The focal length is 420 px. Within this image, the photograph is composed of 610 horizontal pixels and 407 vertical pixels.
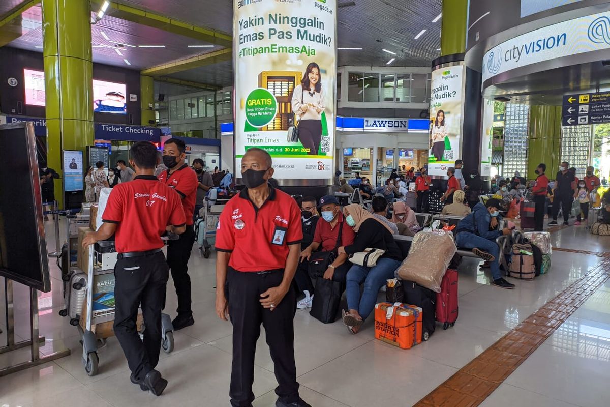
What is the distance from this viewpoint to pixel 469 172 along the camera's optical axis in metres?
12.4

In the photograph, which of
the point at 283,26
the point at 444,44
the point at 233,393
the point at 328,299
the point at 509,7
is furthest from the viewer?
the point at 444,44

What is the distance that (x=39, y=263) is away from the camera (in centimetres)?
282

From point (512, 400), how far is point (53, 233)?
32.7 feet

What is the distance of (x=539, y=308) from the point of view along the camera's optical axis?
4863 mm

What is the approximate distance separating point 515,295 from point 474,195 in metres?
2.98

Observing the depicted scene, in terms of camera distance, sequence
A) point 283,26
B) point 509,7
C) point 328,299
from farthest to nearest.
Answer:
point 283,26
point 328,299
point 509,7

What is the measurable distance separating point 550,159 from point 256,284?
72.7 ft

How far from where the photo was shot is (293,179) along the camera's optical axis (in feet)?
19.8

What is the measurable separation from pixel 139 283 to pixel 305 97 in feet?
12.8

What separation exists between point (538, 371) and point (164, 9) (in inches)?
628

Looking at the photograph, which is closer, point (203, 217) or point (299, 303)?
point (299, 303)

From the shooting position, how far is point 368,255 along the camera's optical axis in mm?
4180

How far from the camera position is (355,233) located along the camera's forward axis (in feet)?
14.5

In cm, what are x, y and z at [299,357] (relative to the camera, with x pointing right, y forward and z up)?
(-5, 353, -128)

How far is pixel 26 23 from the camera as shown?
16.2 meters

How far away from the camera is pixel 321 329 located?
4.17 m

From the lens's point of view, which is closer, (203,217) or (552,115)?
(203,217)

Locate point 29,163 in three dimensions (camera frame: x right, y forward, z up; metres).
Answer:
(-1.76, 2.72, 0.26)

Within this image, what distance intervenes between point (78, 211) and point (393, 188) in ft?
29.7

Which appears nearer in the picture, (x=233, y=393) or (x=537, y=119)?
(x=233, y=393)

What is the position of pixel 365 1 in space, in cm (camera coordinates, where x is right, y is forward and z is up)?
(205, 1429, 679)

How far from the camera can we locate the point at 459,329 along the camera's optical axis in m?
4.18
